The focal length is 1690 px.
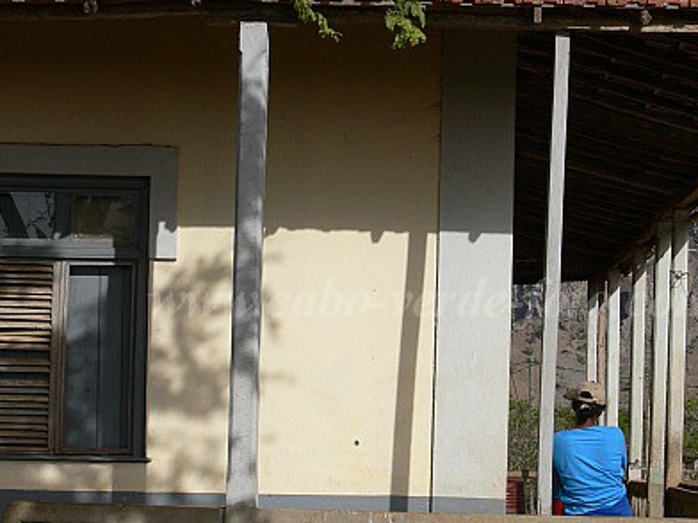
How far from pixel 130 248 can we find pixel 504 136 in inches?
93.0

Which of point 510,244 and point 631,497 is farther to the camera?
point 631,497

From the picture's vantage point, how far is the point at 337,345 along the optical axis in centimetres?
1017

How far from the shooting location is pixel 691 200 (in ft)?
51.7

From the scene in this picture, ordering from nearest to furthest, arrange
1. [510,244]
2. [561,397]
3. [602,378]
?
[510,244] → [602,378] → [561,397]

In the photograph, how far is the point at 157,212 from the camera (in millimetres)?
10212

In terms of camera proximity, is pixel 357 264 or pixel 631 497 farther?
pixel 631 497

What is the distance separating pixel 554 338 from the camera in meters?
8.90

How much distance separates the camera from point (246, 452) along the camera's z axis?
886 centimetres

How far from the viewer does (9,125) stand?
10.4 meters

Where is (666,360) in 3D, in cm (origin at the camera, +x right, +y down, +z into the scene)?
(312, 97, 1646)

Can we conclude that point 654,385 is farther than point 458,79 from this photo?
Yes

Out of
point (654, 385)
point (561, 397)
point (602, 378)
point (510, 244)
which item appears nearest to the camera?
point (510, 244)

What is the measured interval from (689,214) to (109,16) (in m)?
8.64

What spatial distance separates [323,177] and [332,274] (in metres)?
0.59

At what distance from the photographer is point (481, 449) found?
32.8 feet

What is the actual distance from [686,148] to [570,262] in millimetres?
8604

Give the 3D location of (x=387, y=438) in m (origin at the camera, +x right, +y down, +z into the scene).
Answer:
(0.23, 1.06, 10.11)

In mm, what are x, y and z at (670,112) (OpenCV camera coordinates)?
(2351, -1089, 12320)

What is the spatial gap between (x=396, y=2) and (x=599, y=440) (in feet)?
9.18

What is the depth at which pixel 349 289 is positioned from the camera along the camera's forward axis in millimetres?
10175

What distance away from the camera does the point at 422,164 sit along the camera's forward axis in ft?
33.4

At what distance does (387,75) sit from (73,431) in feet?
9.45
